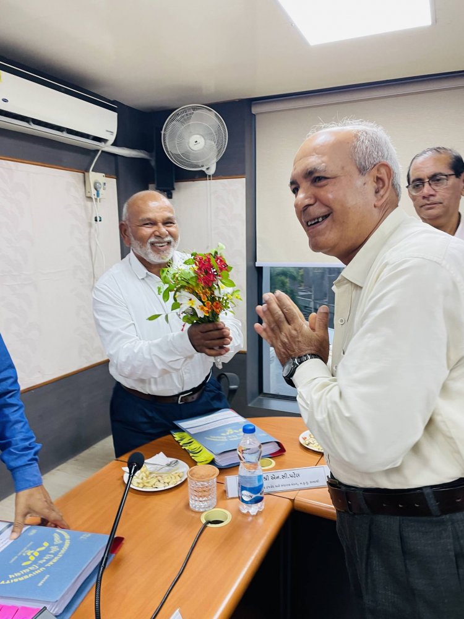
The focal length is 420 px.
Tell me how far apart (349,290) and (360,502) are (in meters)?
0.54

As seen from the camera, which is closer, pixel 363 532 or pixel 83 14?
pixel 363 532

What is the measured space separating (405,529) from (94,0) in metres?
2.45

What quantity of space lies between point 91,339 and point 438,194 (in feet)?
9.00

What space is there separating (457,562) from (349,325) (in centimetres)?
60

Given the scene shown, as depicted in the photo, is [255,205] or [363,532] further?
[255,205]

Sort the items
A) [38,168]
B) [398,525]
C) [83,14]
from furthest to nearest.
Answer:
1. [38,168]
2. [83,14]
3. [398,525]

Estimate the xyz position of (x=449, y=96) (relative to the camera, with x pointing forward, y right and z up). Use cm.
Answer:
(304, 158, 155)

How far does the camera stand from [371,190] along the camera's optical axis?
3.58 ft

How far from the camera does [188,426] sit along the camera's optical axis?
1788 mm

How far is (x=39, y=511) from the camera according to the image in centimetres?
120

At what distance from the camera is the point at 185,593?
39.6 inches

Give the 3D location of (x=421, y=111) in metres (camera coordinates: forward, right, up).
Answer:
(3.13, 1.42, 1.48)

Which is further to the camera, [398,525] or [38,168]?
[38,168]

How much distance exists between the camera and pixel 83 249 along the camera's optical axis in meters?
3.36

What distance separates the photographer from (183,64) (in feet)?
8.93

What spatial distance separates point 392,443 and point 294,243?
2.91 metres

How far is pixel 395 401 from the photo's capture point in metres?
0.84

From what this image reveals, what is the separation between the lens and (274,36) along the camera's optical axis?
2357 mm

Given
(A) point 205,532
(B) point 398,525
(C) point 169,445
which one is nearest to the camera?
(B) point 398,525

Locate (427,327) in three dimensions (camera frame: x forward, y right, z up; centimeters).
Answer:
(84, 39, -4)

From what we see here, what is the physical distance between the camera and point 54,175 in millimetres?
3059

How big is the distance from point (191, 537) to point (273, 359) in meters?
2.85
